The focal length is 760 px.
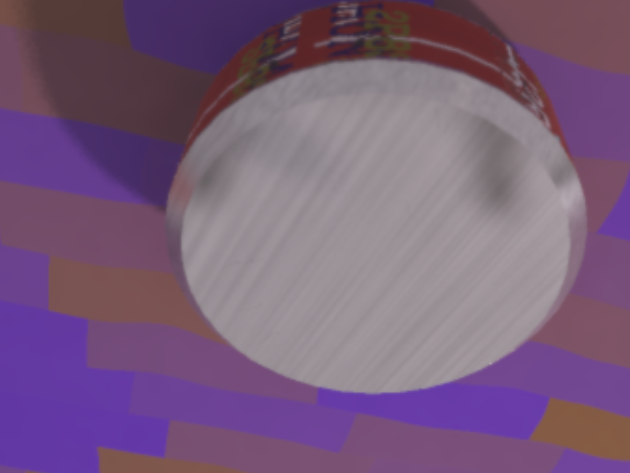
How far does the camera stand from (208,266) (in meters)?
0.154

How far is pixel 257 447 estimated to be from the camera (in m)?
0.248

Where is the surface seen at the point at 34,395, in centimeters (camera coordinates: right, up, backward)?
(-8.8, -5.0, -23.8)

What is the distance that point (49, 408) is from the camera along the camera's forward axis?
0.792 feet

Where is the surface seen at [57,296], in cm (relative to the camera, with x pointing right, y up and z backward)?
(-7.1, -1.7, -21.0)

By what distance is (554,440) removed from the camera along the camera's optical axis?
0.237m

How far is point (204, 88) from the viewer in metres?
0.169

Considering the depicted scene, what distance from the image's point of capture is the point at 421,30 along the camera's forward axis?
13.9 centimetres

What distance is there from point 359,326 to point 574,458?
0.123m

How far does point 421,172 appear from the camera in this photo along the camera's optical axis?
0.450 feet

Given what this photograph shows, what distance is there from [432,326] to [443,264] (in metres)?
0.017

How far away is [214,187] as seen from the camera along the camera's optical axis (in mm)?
142
